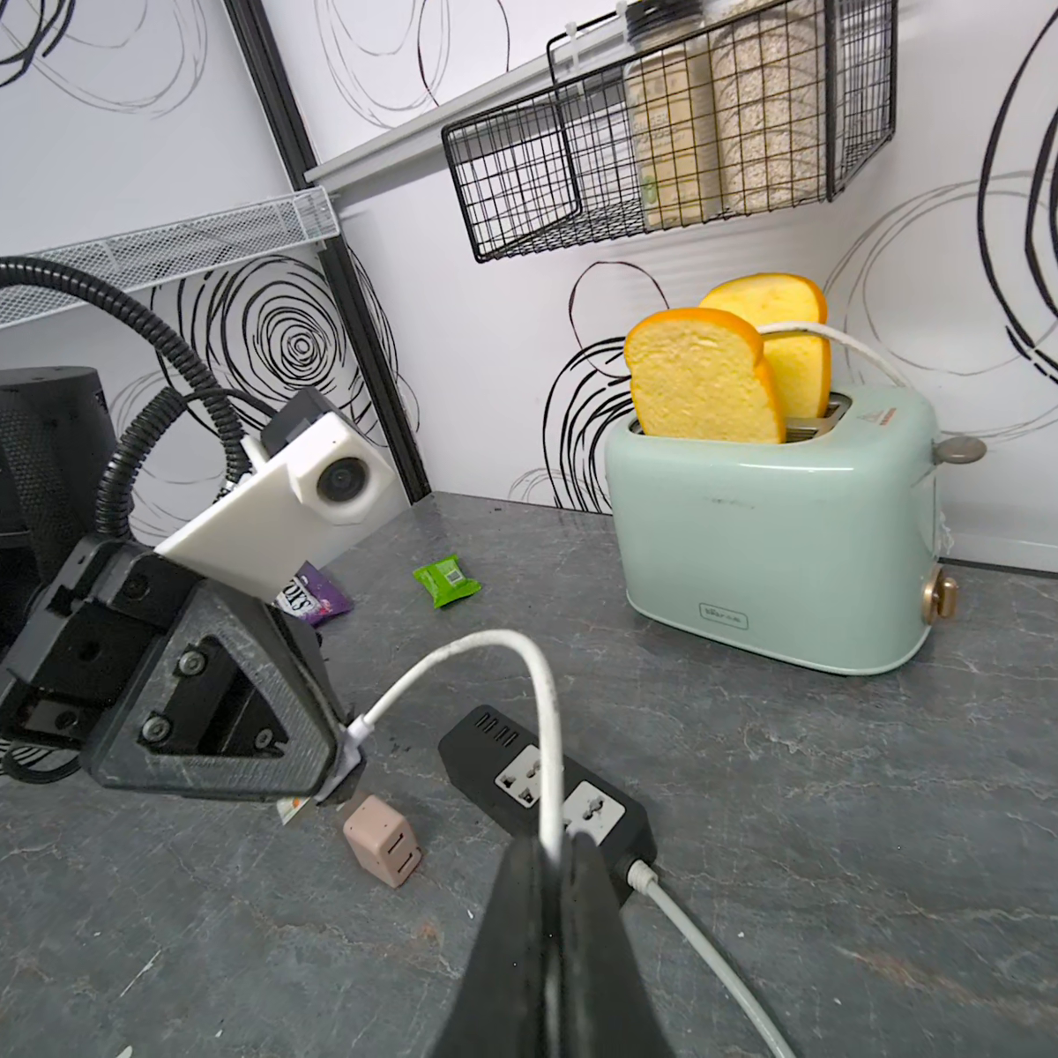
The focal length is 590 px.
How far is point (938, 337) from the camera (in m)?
0.458
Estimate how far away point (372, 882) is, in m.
0.377
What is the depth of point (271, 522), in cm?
22.3
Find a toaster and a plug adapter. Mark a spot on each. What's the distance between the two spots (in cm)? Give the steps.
Toaster: at (774, 541), depth: about 38.3 cm
Plug adapter: at (492, 762), depth: about 39.3 cm
Gap across the image: about 22.9 cm
Depth gap = 39.3 - 38.3 = 1.0 cm
Distance = sqrt(gap across the image^2 + depth gap^2) = sqrt(22.9^2 + 1.0^2) = 22.9 cm
